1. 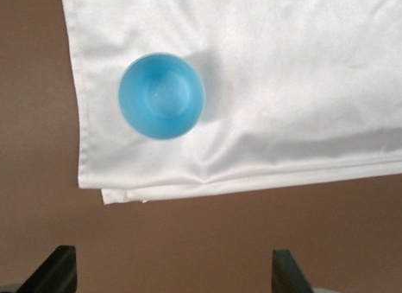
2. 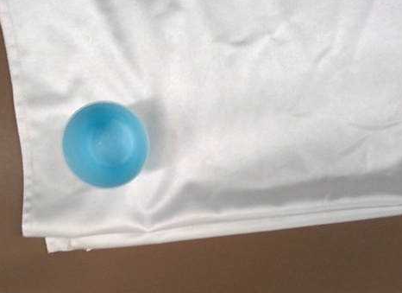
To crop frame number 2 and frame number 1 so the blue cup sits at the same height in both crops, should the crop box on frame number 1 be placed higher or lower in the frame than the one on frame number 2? higher
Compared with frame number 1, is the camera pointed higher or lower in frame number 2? higher
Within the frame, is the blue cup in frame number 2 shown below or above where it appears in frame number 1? below
